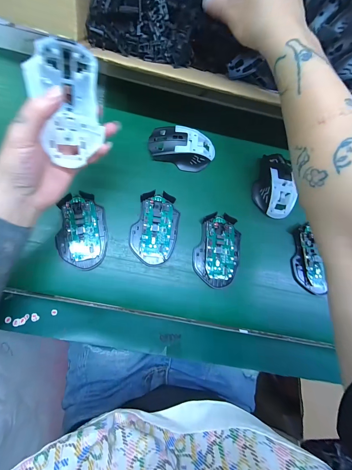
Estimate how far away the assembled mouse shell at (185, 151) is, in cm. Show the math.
Opposite edges: (150, 135), (213, 159)
True size ≈ 11.8 cm
Size in the image = √((213 − 150)² + (159 − 135)²) = 67 px
Focal length ≈ 230 px
Depth = focal length × true size / size in the image = 230 × 11.8 / 67 = 40.5 cm
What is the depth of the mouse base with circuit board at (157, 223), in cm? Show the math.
Opposite edges: (163, 191), (148, 266)
True size ≈ 12.2 cm
Size in the image = √((163 − 148)² + (266 − 191)²) = 76 px
Depth = focal length × true size / size in the image = 230 × 12.2 / 76 = 36.9 cm
